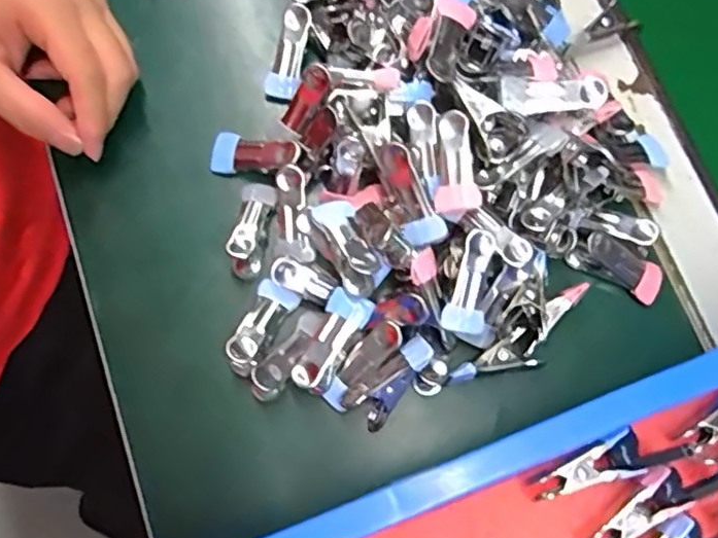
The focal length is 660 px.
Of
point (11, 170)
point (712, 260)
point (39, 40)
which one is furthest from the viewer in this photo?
point (11, 170)

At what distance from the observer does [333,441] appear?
1.137ft

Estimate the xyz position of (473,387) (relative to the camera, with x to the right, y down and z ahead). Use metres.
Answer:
(0.061, 0.063, 0.348)

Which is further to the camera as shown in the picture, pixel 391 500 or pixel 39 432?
pixel 39 432

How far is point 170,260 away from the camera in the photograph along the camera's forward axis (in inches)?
14.35

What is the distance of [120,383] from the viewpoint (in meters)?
0.34

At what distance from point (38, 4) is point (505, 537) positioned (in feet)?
1.11

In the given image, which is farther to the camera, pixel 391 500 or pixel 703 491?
pixel 703 491

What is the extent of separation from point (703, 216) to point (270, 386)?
0.26 metres

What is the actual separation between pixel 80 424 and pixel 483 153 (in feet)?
1.24

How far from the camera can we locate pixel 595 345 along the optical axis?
0.35 meters

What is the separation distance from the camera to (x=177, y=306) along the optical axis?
1.187 ft

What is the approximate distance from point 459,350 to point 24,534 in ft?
2.82

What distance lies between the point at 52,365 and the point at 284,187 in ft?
0.93

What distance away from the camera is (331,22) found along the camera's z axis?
37.8cm

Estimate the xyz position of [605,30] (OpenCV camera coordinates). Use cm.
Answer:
(14.1, -13.6, 38.1)

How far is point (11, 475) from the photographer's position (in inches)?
20.43

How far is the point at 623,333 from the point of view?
1.158 feet

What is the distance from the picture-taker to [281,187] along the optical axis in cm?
34.9

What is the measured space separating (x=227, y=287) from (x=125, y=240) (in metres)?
0.06

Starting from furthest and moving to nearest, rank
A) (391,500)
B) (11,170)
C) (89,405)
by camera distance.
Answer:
(89,405) > (11,170) > (391,500)

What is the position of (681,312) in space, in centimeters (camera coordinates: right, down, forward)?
(17.3, 2.3, 35.3)

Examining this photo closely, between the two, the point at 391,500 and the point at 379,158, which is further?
the point at 379,158
